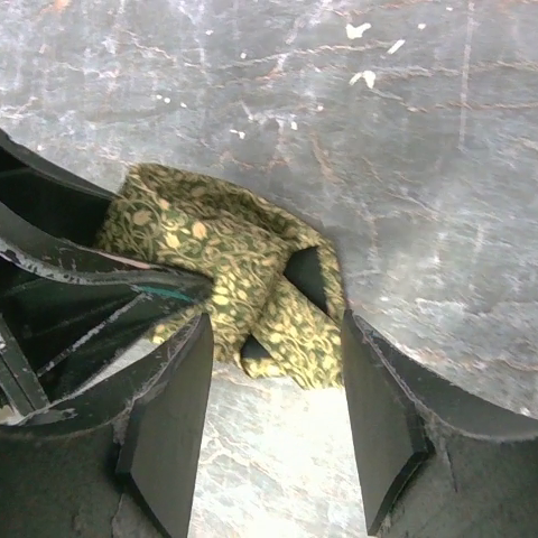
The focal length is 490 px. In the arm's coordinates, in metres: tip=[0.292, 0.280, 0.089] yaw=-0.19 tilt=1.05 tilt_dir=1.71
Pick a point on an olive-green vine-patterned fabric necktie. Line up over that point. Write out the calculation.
Olive-green vine-patterned fabric necktie: at (193, 223)
Spot straight below the gripper: (364, 320)
Gap right in the picture ≈ -0.046 m
Gap up in the picture ≈ 0.037 m
Picture right, in the arm's axes = (cos(yaw), sin(yaw)) = (cos(-0.19), sin(-0.19)) = (0.982, -0.189)
Picture up, in the arm's axes = (-sin(yaw), cos(yaw)) = (0.189, 0.982)
Move = gap right * picture right + gap up * picture up = -0.046 * (0.982, -0.189) + 0.037 * (0.189, 0.982) = (-0.038, 0.045) m
Goal = tip + move = (0.292, 0.280) + (-0.038, 0.045) = (0.254, 0.325) m
Length of the move = sqrt((-0.038)^2 + 0.045^2) = 0.059 m
Lined up before moving (within 0.02 m)? 0.059 >= 0.02, so no
